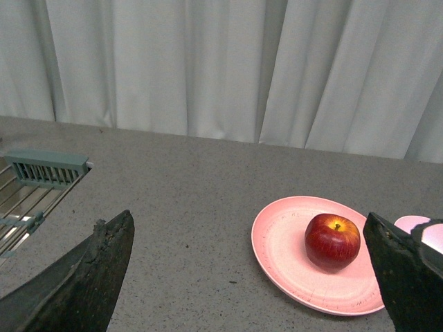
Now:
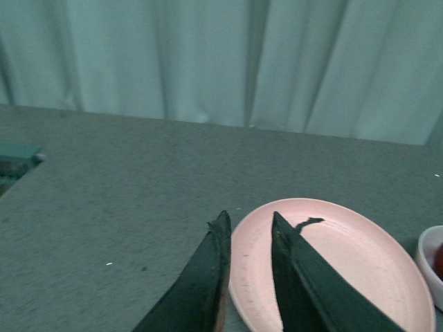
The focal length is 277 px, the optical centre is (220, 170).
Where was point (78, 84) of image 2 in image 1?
[115, 105]
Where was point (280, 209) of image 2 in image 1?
[289, 204]
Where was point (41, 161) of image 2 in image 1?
[91, 168]
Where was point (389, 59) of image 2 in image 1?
[371, 89]
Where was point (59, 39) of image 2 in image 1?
[104, 69]
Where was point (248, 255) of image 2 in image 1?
[265, 237]
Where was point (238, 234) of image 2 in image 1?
[258, 222]
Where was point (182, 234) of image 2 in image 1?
[213, 222]
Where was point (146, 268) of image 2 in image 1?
[189, 245]
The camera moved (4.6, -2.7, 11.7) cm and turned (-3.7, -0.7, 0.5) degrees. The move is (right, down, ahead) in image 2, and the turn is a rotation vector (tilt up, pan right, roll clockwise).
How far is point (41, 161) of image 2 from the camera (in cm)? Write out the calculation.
Same point in image 1: (91, 168)
Lens distortion: small
Without the rotation = (91, 168) rotated by (3.7, 0.7, -0.5) degrees = (95, 151)
Parallax in x = 95 - 41 = 54 px
Pixels from centre = 95 - 220 = -125 px
Depth = (focal length * move right - pixels from centre * move ahead) / parallax = (277 * 4.6 - (-125) * 11.7) / 54 = (1274.2 - (-1462.5)) / 54 = 2736.7 / 54 = 50.7 cm
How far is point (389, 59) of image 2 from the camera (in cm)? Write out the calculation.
Same point in image 1: (371, 89)
Lens distortion: small
Without the rotation = (371, 89) rotated by (3.7, 0.7, -0.5) degrees = (378, 67)
Parallax in x = 378 - 389 = -11 px
Pixels from centre = 378 - 220 = 158 px
Depth = (focal length * move right - pixels from centre * move ahead) / parallax = (277 * 4.6 - 158 * 11.7) / (-11) = (1274.2 - 1848.6) / (-11) = -574.4 / (-11) = 52.2 cm
